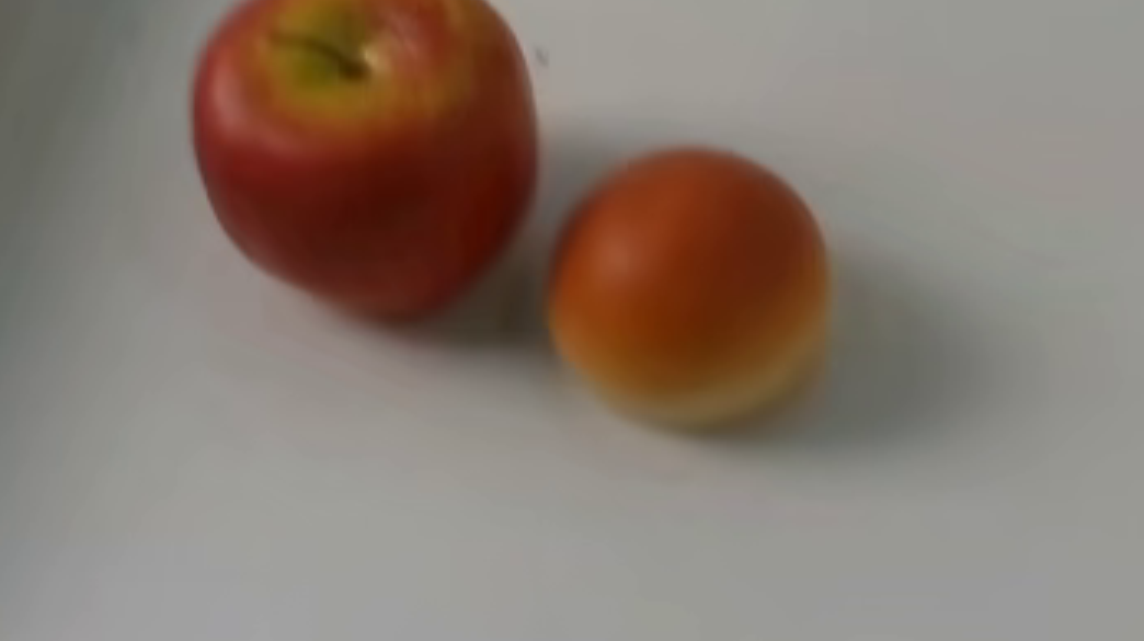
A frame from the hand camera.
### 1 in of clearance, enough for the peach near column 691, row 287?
no

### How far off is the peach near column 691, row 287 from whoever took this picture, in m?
I'd say 0.432 m.

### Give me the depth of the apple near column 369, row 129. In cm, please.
The camera is 43.9 cm from the apple near column 369, row 129.

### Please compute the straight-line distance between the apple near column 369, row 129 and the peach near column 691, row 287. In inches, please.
Best guess: 3.1 in.

